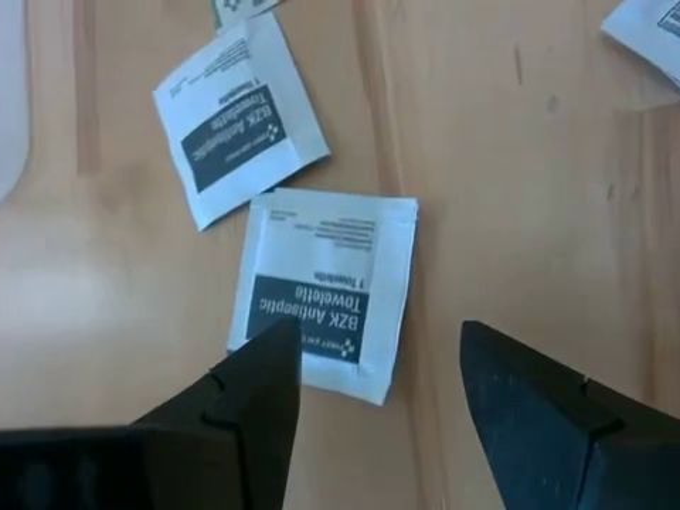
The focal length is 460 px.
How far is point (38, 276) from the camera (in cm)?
17.7
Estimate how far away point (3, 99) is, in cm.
18.8
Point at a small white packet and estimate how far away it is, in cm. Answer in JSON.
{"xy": [329, 240], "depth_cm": 13.6}
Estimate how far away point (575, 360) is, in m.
0.11
